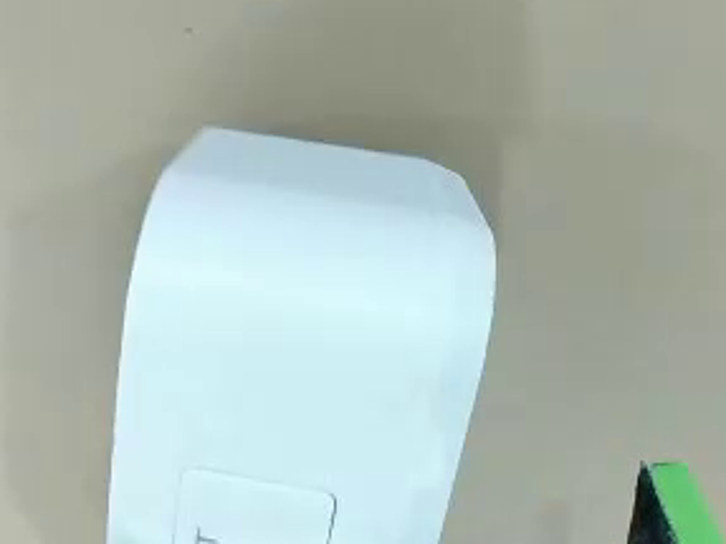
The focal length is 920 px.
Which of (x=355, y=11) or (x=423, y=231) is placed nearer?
(x=423, y=231)

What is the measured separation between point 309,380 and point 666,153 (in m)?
0.105

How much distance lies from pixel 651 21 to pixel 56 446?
0.158m

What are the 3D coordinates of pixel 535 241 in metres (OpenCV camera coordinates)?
(0.036, -0.006, 0.189)

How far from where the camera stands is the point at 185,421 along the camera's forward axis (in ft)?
0.392

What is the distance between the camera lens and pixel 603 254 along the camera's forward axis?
19.1 cm

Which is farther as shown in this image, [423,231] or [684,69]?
[684,69]

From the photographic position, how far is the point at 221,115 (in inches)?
6.87

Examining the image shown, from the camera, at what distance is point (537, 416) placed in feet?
0.666

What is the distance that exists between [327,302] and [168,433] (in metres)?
0.028

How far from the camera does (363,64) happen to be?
0.570 ft

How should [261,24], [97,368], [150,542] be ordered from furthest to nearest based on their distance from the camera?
[97,368], [261,24], [150,542]

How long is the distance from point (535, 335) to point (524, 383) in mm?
12

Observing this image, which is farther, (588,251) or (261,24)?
(588,251)

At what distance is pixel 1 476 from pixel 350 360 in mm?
118

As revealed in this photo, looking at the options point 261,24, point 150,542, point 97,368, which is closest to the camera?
point 150,542

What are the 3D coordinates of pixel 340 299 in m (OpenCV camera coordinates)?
(-0.003, 0.004, 0.119)

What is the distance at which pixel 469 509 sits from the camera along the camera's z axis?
210mm

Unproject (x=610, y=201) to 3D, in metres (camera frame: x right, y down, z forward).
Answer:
(0.052, -0.015, 0.188)

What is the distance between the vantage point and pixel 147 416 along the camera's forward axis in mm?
120

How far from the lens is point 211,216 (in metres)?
0.122

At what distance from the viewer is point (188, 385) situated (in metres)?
0.119
